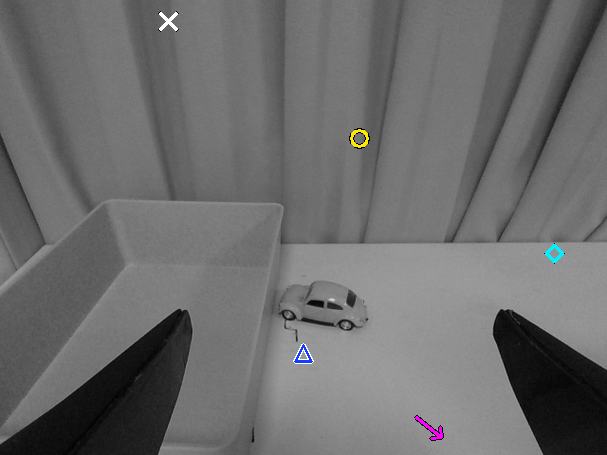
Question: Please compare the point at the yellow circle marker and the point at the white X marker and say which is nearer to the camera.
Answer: The point at the white X marker.

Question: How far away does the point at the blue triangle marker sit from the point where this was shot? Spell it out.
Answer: Forty-two centimetres.

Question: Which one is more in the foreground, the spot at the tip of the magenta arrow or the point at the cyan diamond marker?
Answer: The spot at the tip of the magenta arrow.

